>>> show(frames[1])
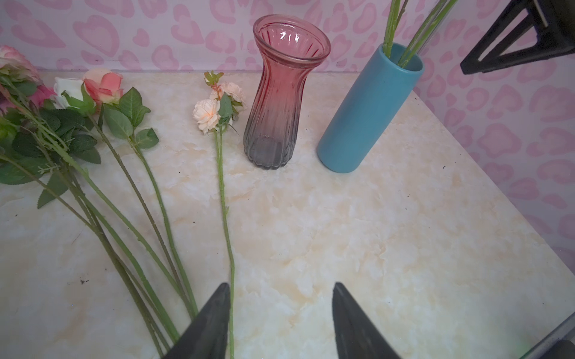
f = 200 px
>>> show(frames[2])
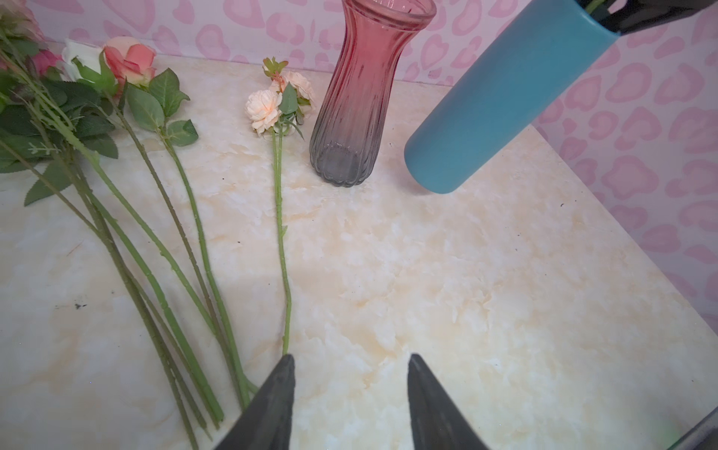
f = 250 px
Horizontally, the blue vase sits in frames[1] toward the right.
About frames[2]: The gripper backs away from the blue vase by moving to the left.
